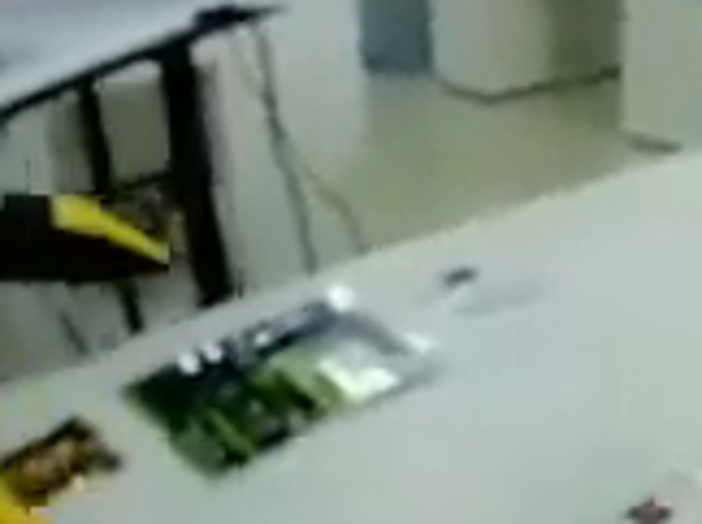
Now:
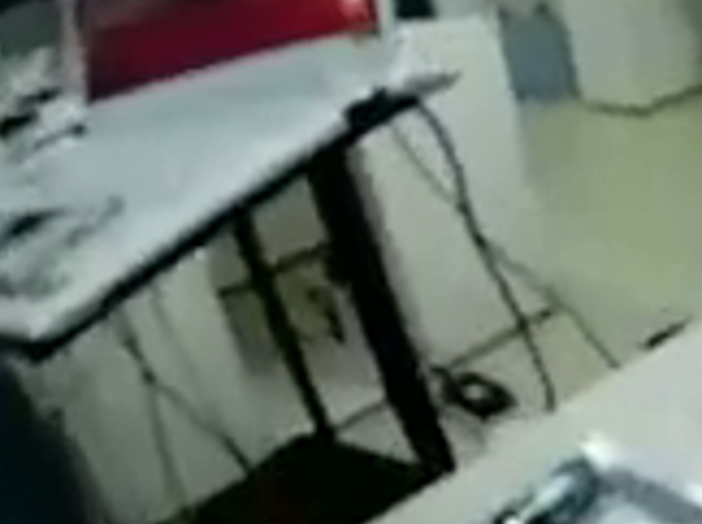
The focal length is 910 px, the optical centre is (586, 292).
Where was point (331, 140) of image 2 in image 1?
[180, 34]
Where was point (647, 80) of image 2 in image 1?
[499, 69]
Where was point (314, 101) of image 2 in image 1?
[174, 5]
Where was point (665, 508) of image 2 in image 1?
[380, 343]
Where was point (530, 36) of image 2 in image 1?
[394, 8]
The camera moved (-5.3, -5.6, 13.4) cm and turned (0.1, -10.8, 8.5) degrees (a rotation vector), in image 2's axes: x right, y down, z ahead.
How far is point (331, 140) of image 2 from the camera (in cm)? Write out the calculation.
Same point in image 1: (180, 34)
Lens distortion: too large to triangulate
Depth by eye ≈ 42.4 cm
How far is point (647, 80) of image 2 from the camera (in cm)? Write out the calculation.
Same point in image 1: (499, 69)
Lens distortion: small
Corrected for the turn = (499, 69) rotated by (-0.1, 10.8, -8.5) degrees = (639, 74)
Parallax in x = 639 - 647 = -8 px, too small to triangulate
Depth by eye ≈ 366.6 cm
